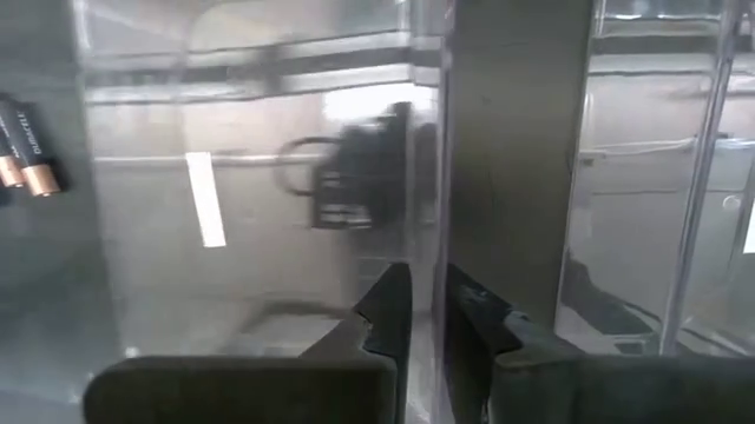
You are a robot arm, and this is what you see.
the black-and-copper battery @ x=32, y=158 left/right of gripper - Left
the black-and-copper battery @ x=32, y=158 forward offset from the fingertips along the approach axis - 8 cm
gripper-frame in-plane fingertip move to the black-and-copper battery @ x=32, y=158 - Left: 17 cm, then up: 2 cm
